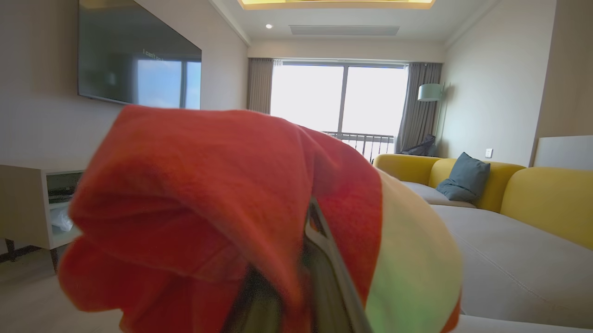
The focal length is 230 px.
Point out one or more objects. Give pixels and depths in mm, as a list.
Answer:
- yellow sofa [547, 199]: 1084 mm

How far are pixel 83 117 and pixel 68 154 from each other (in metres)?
0.24

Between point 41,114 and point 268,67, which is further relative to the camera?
point 268,67

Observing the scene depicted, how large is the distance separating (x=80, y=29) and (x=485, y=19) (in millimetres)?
3361

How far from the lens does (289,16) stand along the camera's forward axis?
10.500ft

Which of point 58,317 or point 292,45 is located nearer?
point 58,317

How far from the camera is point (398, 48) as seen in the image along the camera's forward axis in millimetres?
3311

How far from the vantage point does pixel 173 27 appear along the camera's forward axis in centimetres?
207.7

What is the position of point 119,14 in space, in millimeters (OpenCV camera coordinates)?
(-1179, -1022, 1491)

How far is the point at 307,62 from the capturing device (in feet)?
12.43

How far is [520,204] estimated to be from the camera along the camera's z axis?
1243mm

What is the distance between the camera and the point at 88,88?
1333mm

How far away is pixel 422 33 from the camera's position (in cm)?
305.5

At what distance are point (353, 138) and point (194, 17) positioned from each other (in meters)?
2.63

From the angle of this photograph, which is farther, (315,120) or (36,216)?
(315,120)

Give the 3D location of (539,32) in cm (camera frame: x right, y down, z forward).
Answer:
(177.2, -97.8, 156.7)

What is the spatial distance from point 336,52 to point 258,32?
132.7cm

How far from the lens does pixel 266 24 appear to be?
11.410 ft
